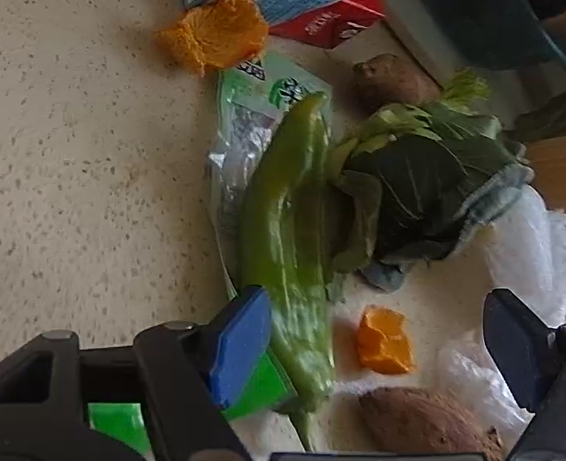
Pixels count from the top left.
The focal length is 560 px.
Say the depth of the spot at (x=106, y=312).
17.6 cm from the camera.
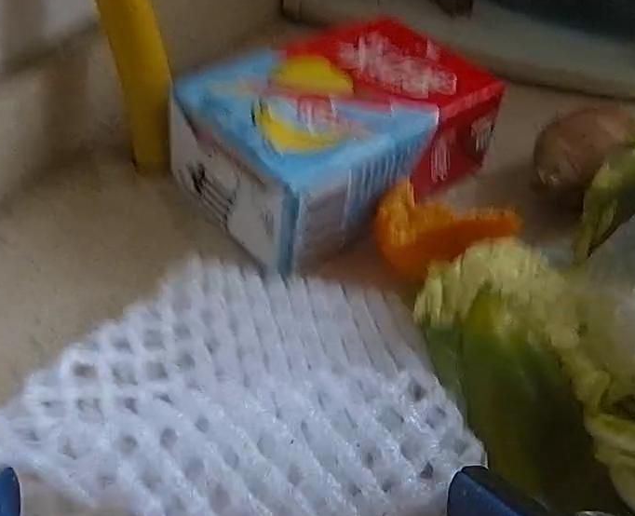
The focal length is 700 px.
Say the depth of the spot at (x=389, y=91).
23.2 cm from the camera.
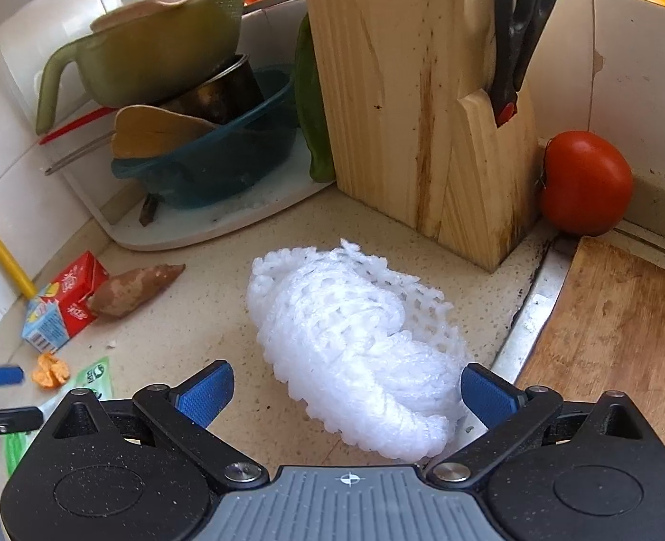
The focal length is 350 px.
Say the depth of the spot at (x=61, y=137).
29.0 cm from the camera.
